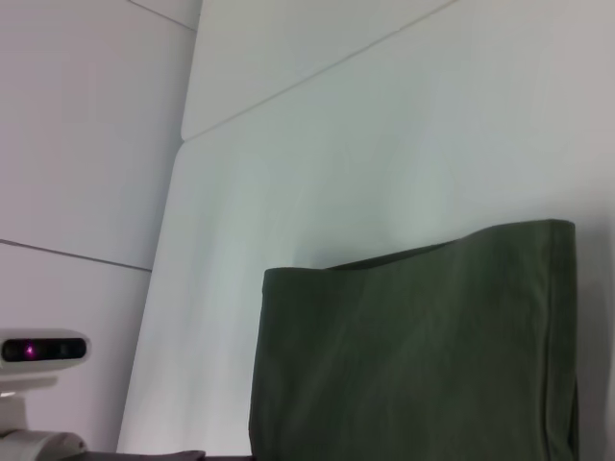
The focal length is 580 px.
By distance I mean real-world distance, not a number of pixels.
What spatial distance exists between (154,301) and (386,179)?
497mm

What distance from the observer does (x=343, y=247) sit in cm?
49.1

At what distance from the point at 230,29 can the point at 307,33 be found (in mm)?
240

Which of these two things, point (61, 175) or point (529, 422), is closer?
point (529, 422)

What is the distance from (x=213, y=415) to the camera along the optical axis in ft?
2.022

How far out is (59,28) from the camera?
0.850 meters

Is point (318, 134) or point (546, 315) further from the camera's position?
point (318, 134)

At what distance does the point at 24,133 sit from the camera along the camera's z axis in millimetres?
815

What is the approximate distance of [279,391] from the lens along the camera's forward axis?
45.3cm

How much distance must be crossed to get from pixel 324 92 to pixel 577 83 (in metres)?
0.278

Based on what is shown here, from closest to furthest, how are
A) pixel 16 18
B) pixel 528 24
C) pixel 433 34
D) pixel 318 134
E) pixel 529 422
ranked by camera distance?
pixel 529 422
pixel 528 24
pixel 433 34
pixel 318 134
pixel 16 18

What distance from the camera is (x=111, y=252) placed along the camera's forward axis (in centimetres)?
87.4

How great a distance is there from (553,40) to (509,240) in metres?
0.128

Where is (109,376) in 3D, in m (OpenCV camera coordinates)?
(-0.300, 0.213, 0.864)

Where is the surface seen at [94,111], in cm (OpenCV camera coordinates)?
(-32.4, -17.8, 87.2)

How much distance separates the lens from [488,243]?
1.181 feet

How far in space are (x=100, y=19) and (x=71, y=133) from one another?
0.597 feet

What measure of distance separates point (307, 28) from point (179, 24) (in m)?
0.404

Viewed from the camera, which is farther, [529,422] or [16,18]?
[16,18]

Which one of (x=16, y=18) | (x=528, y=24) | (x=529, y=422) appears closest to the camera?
(x=529, y=422)

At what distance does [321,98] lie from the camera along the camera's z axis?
57.6cm

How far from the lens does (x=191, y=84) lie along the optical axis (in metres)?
0.914

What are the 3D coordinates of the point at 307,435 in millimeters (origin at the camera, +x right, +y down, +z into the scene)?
(-4, 150, 429)
